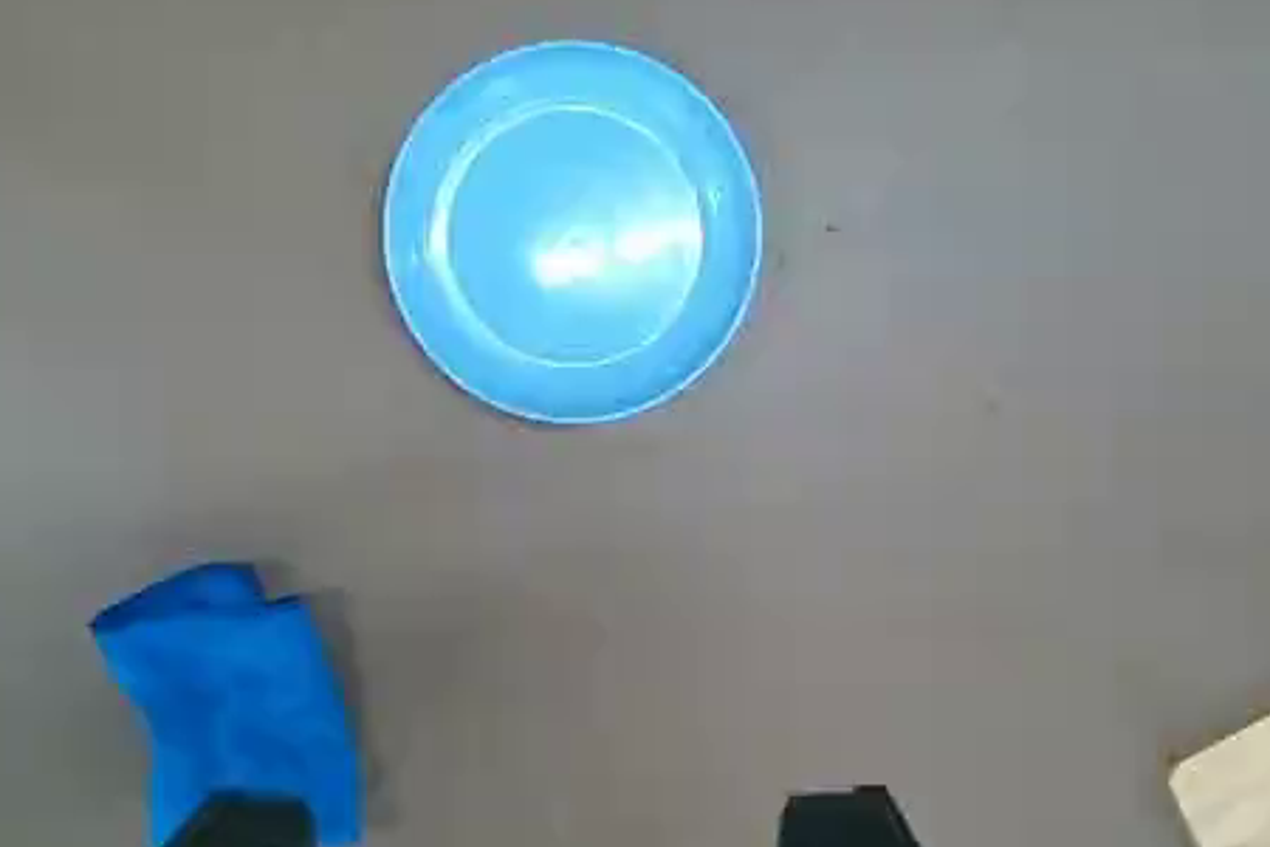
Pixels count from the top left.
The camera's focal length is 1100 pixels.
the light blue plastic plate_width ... 19.7 centimetres
